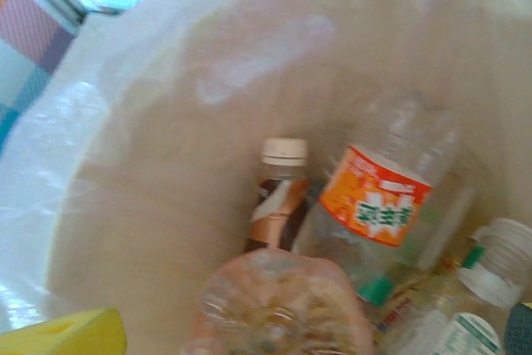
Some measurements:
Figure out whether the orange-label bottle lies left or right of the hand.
right
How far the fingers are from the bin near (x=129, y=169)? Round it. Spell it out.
fifteen centimetres
